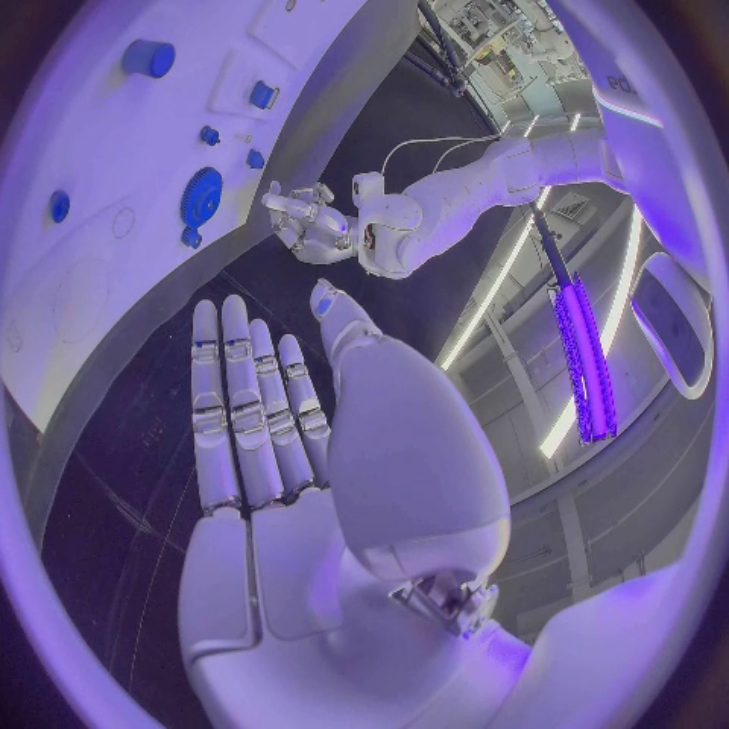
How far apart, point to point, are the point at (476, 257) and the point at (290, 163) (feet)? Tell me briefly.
Around 4.3 feet, point to point.
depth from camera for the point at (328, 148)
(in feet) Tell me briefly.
Depth: 1.5 feet.
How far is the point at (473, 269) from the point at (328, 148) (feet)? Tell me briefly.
They're about 3.8 feet apart.
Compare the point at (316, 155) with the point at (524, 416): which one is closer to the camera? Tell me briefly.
The point at (316, 155) is in front.
